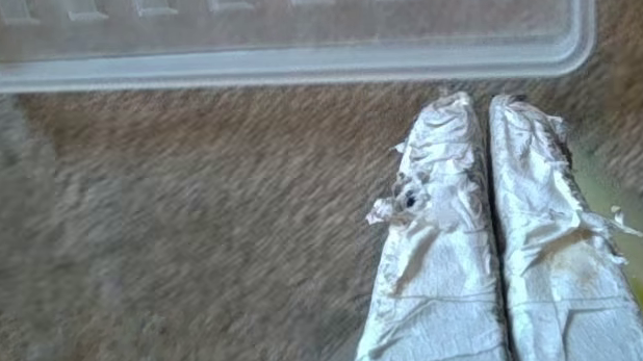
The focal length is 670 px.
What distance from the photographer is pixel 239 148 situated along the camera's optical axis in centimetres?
30.1

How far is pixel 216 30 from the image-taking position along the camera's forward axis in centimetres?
28.2

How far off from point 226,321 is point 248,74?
12.9cm

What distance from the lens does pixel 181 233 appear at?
332mm

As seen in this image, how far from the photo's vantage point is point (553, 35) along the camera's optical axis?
0.23 m

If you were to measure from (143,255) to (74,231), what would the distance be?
0.127 ft

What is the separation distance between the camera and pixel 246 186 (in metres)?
0.31

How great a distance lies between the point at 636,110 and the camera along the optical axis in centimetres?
23.1

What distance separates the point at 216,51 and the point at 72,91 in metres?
0.08

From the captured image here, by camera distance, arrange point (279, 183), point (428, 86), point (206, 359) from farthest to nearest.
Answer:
point (206, 359)
point (279, 183)
point (428, 86)

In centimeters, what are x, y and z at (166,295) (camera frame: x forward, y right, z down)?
(35.1, -7.6, 5.8)

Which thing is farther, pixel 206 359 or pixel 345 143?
pixel 206 359

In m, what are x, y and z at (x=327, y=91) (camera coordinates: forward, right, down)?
(0.275, 0.003, -0.036)

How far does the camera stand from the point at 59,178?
0.35 meters

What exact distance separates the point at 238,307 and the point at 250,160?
79mm

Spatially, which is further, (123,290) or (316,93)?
(123,290)

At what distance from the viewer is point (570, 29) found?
0.751 feet

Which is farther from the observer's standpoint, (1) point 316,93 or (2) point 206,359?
(2) point 206,359

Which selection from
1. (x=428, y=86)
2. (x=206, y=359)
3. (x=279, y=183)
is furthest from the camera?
(x=206, y=359)

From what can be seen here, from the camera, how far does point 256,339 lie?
1.122 ft

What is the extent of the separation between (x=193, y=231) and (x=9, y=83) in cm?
10.9

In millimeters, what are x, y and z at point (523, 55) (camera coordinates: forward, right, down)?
(238, 75, -46)
